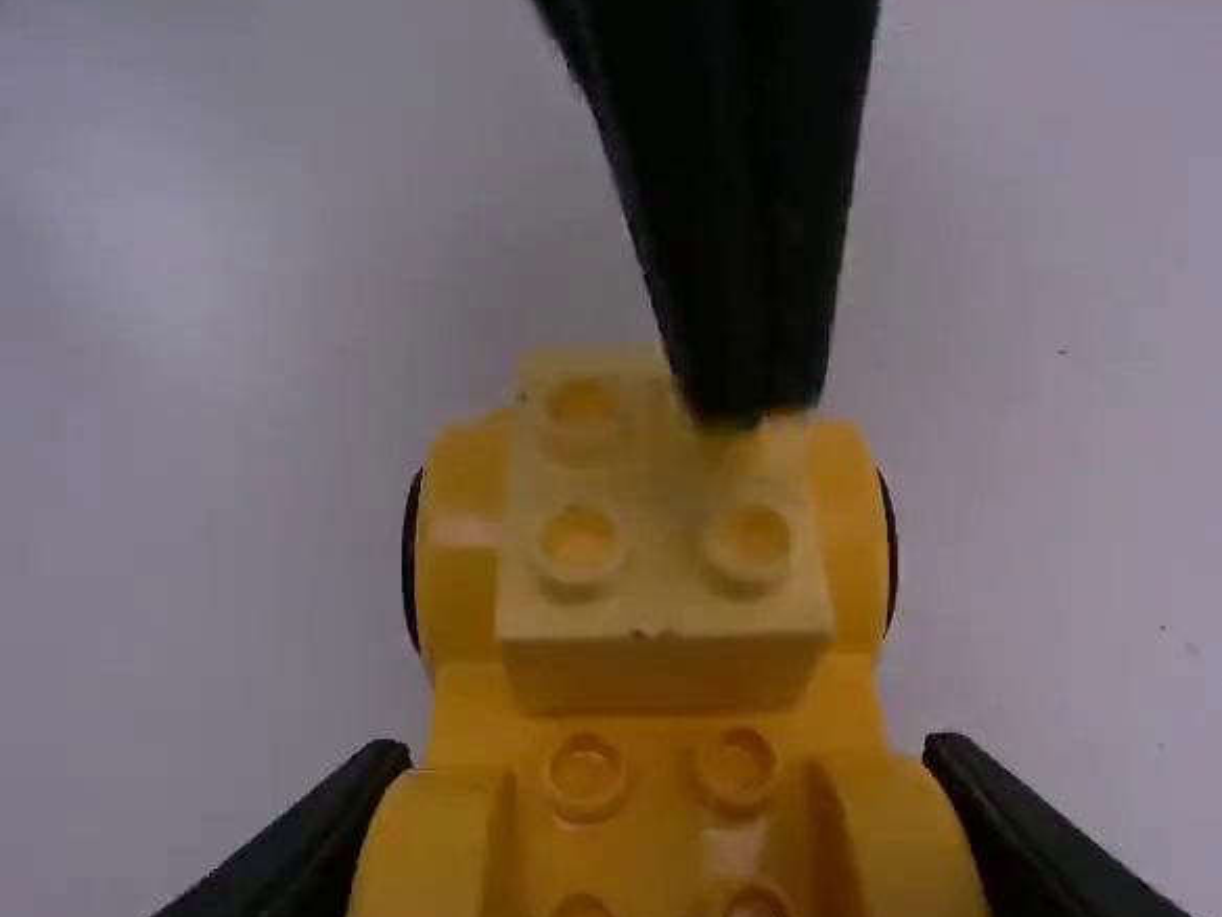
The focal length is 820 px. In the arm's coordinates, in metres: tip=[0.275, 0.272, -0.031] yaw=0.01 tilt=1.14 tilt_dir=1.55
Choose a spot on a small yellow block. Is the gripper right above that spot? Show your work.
Small yellow block: at (662, 585)
Where the gripper would land: (678, 786)
Error right in the image ≈ -0.003 m
Error up in the image ≈ 0.010 m
Image right, in the arm's axes = (cos(yaw), sin(yaw)) = (cos(0.01), sin(0.01)) = (1.000, 0.010)
Image up, in the arm's axes = (-sin(yaw), cos(yaw)) = (-0.010, 1.000)
Move = error right × image right + error up × image up = -0.003 × (1.000, 0.010) + 0.010 × (-0.010, 1.000) = (-0.003, 0.010) m
Goal = tip + move = (0.275, 0.272) + (-0.003, 0.010) = (0.272, 0.282) m
Distance to move = √((-0.003)² + 0.010²) = 0.010 m
Lined up (within 0.02 m)? 0.010 < 0.02, so yes
